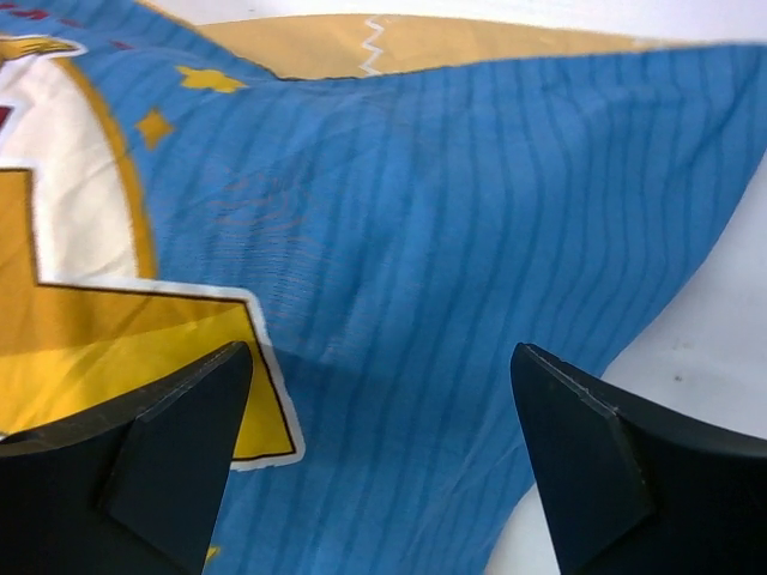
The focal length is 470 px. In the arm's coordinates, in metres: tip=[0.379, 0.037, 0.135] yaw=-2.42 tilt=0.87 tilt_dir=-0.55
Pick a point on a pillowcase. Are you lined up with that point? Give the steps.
Pillowcase: pixel (479, 216)
Going straight down, the gripper lands at: (386, 348)
Gap right in the picture ≈ 0.028 m
Gap up in the picture ≈ 0.044 m
Picture right, in the arm's axes = (cos(yaw), sin(yaw)) = (cos(-2.42), sin(-2.42)) = (-0.751, -0.661)
Picture up, in the arm's axes = (-sin(yaw), cos(yaw)) = (0.661, -0.751)
Move = gap right × picture right + gap up × picture up = 0.028 × (-0.751, -0.661) + 0.044 × (0.661, -0.751) = (0.008, -0.052) m
Goal = tip + move = (0.379, 0.037) + (0.008, -0.052) = (0.387, -0.015) m
Length of the move = √(0.008² + (-0.052)²) = 0.053 m
Lined up (within 0.02 m)? 0.053 ≥ 0.02, so no
